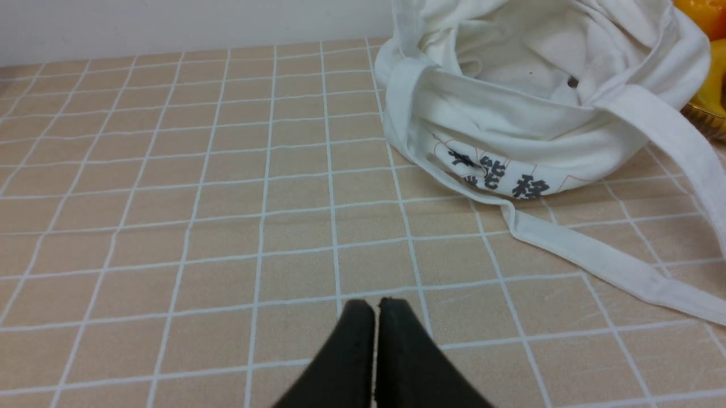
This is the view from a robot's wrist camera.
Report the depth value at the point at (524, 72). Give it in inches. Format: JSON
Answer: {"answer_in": 18.6}
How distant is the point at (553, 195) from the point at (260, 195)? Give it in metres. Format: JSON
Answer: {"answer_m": 0.204}
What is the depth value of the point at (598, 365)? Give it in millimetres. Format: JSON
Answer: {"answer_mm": 259}
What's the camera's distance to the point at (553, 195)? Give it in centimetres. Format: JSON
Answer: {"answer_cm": 35.3}
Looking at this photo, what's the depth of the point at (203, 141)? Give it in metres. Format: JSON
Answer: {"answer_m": 0.418}
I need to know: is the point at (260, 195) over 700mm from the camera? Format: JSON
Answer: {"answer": false}
